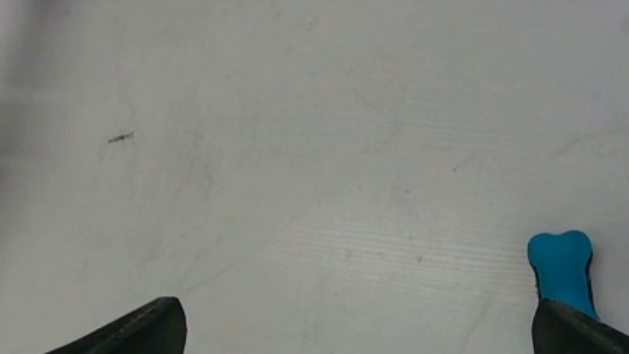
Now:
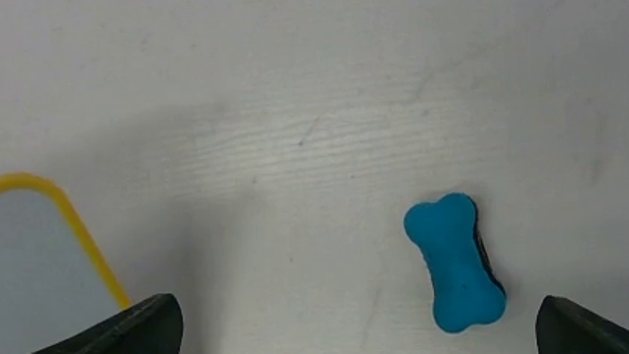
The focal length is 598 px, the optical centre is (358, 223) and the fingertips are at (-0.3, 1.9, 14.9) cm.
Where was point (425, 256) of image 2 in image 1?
[538, 279]
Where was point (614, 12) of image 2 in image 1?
out of view
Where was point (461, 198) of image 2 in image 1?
[580, 236]
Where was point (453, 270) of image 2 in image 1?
[561, 293]
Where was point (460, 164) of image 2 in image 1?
[586, 212]
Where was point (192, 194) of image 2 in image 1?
[353, 191]
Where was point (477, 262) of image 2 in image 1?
[584, 291]
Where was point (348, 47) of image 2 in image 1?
[513, 106]
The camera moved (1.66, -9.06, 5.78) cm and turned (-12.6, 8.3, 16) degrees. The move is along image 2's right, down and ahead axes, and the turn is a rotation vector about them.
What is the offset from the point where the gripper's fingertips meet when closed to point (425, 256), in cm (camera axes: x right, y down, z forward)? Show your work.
In image 1: (538, 279)
Lens distortion: small
Without the rotation = (538, 279) rotated by (12.6, -8.3, -16) degrees = (439, 110)
Disparity in y = 110 - 256 = -146 px
Pixels from centre = 110 - 223 = -113 px
Depth = (focal length * move down - pixels from centre * move ahead) / disparity = (598 * (-9.06) - (-113) * 5.78) / (-146) = (-5417.88 - (-653.14)) / (-146) = -4764.74 / (-146) = 32.6 cm
Right of the camera = (x - centre x) * depth / focal length = (425 - 358) * 32.6 / 598 = 3.7 cm
Down from the camera = (y - centre y) * depth / focal length = (256 - 223) * 32.6 / 598 = 1.8 cm
From the fingertips = (right, down, depth) - fingertips = (3.7, 1.8, 32.6) - (-0.3, 1.9, 14.9) = (4.0, -0.1, 17.7) cm
Between the fingers? no
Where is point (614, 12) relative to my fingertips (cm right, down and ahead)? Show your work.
In image 1: out of view, so can't triangulate
Depth by eye ≈ 30.9 cm
Right of the camera ≈ 13.4 cm
Down from the camera ≈ -11.0 cm
From the fingertips = (right, down, depth) - fingertips = (13.4, -11.0, 30.9) - (-0.3, 1.9, 14.9) = (13.7, -12.9, 16.0) cm
Between the fingers? no
